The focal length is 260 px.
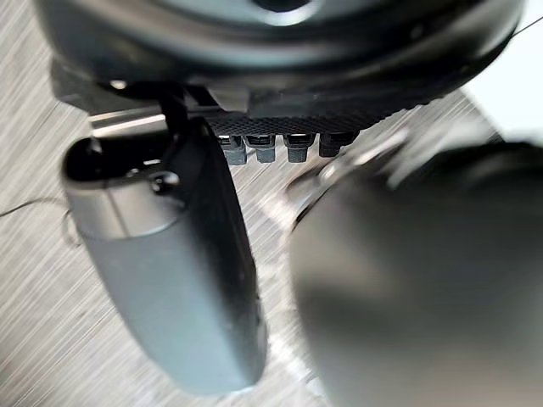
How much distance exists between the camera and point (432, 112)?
0.541m

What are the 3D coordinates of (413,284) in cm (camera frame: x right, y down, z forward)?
(6.7, 3.8, 12.6)

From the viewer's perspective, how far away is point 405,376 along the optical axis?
0.343 feet

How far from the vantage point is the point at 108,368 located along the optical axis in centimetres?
70.2

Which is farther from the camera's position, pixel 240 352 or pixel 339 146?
pixel 339 146

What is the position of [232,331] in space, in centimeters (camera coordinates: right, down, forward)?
(-1.1, 3.0, 6.2)

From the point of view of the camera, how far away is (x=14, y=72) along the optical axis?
1.852 ft

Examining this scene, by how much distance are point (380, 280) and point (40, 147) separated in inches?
30.77

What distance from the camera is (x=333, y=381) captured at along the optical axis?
0.126 meters

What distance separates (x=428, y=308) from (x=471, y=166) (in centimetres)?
9.8

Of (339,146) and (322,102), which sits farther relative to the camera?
(339,146)

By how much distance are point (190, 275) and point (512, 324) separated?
11.4 centimetres

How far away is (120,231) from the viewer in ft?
0.144

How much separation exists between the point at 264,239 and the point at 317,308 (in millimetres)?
454

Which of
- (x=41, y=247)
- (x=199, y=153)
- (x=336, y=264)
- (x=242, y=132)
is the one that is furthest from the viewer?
(x=41, y=247)

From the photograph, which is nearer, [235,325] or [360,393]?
[235,325]

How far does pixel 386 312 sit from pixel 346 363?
0.031 meters

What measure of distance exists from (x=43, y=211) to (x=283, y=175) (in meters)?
0.600

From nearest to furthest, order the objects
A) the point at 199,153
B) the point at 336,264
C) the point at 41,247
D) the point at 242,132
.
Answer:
1. the point at 199,153
2. the point at 242,132
3. the point at 336,264
4. the point at 41,247

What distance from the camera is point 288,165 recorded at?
0.566m

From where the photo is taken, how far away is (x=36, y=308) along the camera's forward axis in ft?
2.244

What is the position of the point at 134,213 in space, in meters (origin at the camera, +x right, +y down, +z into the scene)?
(-0.024, 0.001, 0.043)

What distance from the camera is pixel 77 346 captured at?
0.696 metres
